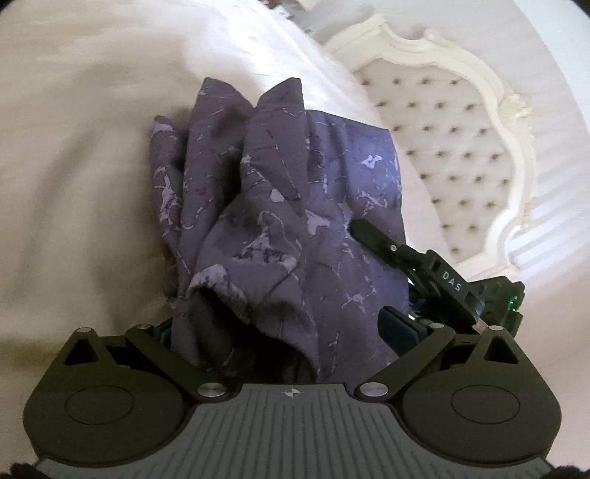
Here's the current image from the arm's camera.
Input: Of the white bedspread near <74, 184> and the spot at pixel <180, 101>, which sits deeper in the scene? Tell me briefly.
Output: It would be the spot at pixel <180, 101>.
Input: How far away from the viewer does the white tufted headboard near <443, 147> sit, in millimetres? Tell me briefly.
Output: Its depth is about 1221 mm.
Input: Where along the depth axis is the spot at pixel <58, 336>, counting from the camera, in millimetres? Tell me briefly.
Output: The camera is 81 mm from the spot at pixel <58, 336>.
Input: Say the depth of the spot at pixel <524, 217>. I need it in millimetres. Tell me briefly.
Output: Roughly 1136 mm from the viewpoint.
